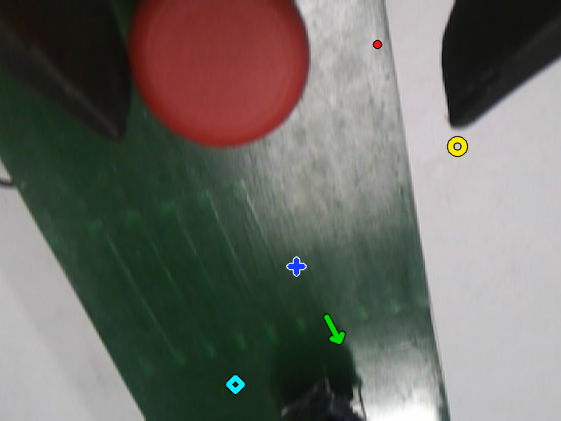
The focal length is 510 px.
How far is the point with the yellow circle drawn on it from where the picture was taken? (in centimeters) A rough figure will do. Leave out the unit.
27

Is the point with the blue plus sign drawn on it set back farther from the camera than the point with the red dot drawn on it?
Yes

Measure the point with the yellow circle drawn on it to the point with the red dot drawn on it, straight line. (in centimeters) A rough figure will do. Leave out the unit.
11

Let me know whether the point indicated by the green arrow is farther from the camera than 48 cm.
No

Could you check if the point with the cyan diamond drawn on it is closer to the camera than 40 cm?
Yes

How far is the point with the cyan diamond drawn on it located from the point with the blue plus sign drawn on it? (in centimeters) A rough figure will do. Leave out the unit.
7

